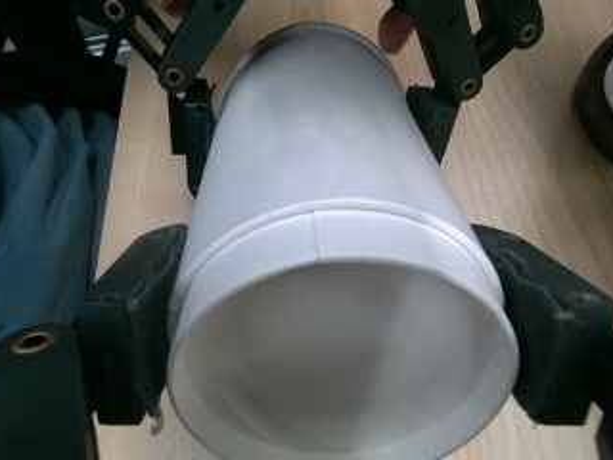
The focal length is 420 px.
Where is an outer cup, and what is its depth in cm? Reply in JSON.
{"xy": [343, 355], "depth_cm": 7.2}
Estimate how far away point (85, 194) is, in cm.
25.1
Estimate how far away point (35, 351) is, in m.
0.061
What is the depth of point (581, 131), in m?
0.213
